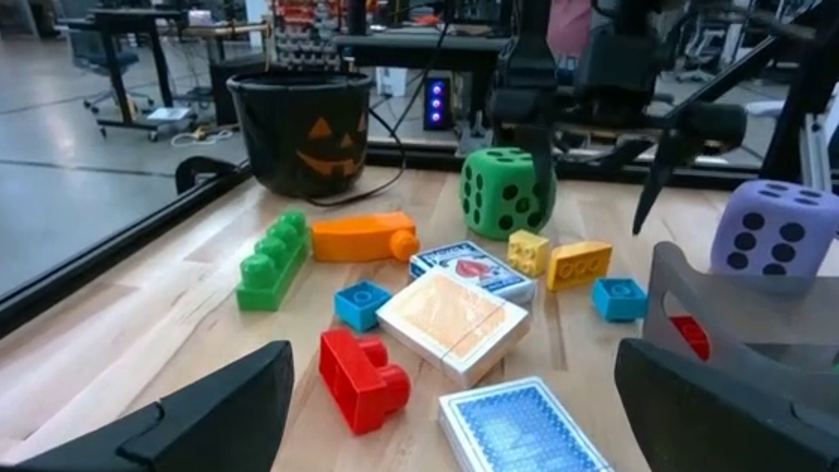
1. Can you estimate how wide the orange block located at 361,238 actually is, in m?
0.045 m
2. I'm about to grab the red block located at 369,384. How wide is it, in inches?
1.6 in
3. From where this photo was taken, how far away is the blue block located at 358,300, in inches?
14.6 in
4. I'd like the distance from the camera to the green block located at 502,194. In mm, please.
493 mm
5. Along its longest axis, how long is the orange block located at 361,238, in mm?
98 mm
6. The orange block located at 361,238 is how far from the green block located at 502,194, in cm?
15.0 cm
